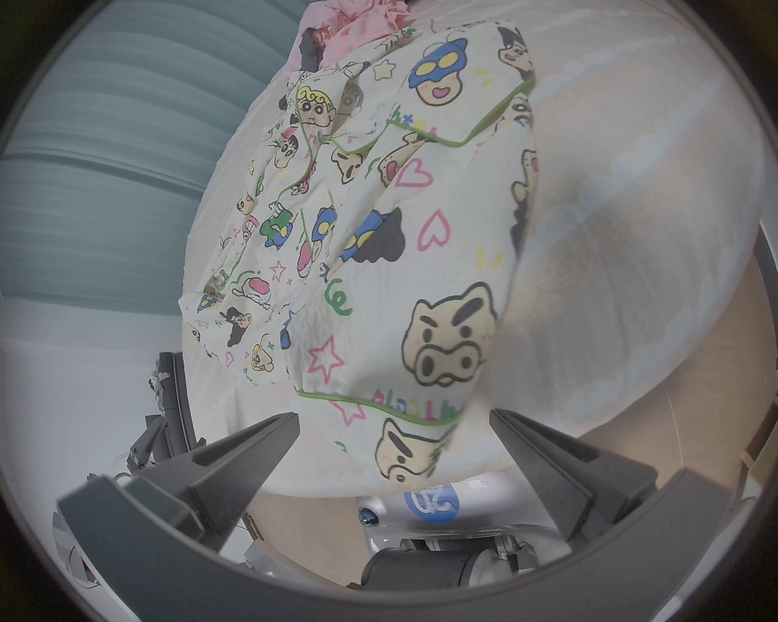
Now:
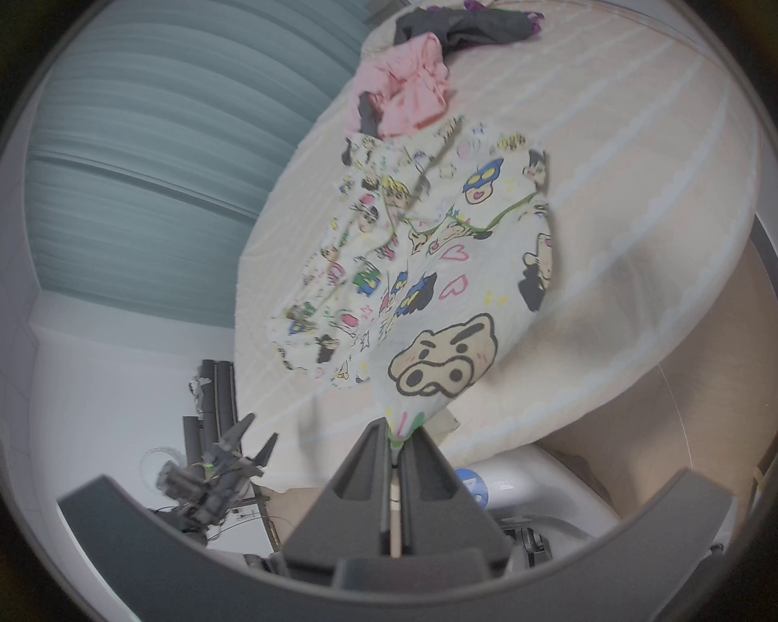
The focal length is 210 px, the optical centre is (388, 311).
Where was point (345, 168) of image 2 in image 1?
[281, 113]
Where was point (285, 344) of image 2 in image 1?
[198, 324]
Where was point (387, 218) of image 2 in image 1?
[306, 145]
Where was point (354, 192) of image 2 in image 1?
[280, 129]
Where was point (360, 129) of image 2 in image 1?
[300, 68]
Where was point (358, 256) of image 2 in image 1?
[273, 201]
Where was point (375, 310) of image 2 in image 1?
[290, 267]
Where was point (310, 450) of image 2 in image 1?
hidden
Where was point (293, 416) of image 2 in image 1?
[222, 412]
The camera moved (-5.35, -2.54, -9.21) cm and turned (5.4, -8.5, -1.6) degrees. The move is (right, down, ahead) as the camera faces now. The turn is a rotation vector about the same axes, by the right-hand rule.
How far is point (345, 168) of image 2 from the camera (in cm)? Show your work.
In image 1: (281, 113)
Lens distortion: too large to triangulate
Estimated depth ≈ 45.4 cm
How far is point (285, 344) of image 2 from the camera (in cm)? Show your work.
In image 1: (198, 324)
Lens distortion: too large to triangulate
Estimated depth ≈ 39.1 cm
